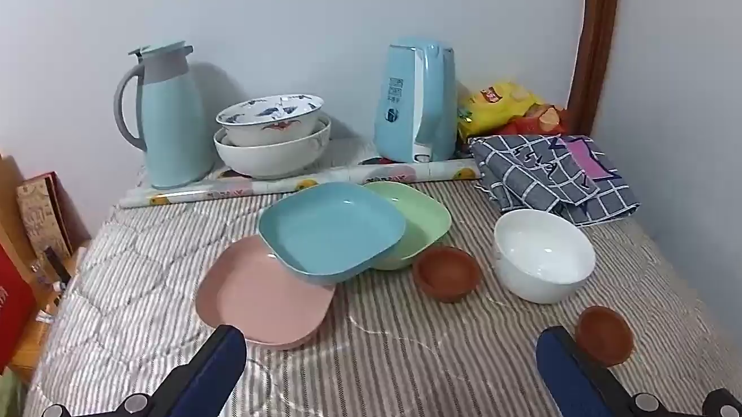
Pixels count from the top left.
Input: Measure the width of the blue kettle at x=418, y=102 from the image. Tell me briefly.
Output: Something like 12.8 cm.
